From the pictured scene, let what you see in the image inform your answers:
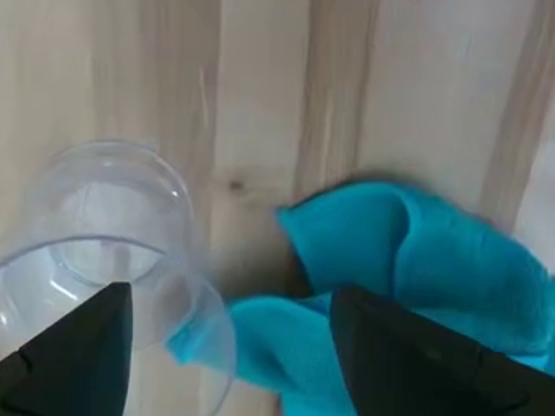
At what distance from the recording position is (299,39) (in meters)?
0.188

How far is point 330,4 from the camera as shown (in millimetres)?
186

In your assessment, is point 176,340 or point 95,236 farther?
point 176,340

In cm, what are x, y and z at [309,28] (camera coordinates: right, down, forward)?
(1.0, -6.3, 18.7)

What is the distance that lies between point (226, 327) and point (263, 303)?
0.019 meters

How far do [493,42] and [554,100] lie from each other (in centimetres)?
3.7

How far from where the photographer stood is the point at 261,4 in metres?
0.180

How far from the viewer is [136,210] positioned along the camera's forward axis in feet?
0.628

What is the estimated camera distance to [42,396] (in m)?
0.057

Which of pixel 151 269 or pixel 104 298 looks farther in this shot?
pixel 151 269

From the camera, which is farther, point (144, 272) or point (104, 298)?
point (144, 272)

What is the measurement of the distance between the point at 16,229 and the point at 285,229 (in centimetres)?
10.5

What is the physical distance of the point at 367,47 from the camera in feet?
0.642

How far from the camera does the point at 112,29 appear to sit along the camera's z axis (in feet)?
0.560

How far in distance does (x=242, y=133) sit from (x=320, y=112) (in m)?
0.030

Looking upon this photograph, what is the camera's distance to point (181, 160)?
195mm

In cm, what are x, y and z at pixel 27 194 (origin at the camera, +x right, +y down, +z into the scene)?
(-9.4, -0.5, 18.5)

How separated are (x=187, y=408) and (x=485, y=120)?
0.181m

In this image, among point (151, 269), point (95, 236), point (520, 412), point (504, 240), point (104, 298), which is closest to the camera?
point (520, 412)

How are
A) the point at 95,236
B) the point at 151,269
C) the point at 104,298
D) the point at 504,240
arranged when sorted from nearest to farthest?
the point at 104,298 → the point at 95,236 → the point at 151,269 → the point at 504,240

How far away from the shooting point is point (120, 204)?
189 mm

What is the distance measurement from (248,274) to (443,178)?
0.291 feet

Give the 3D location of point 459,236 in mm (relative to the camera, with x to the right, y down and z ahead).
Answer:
(72, 11, 223)
